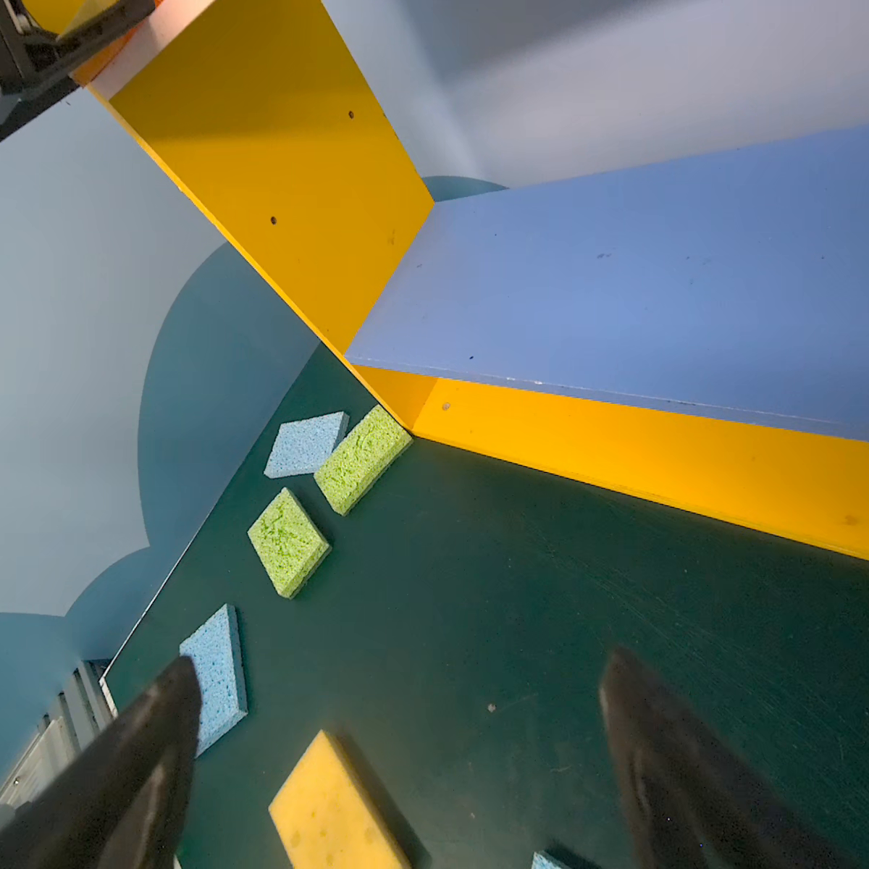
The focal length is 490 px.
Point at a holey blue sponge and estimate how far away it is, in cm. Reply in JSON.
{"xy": [215, 644], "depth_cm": 55.6}
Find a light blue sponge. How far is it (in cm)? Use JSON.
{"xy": [307, 439], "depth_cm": 66.8}
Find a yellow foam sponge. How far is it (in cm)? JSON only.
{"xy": [331, 828], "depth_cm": 37.3}
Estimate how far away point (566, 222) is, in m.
0.398
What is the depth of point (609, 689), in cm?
9.4
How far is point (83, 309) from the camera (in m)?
0.636
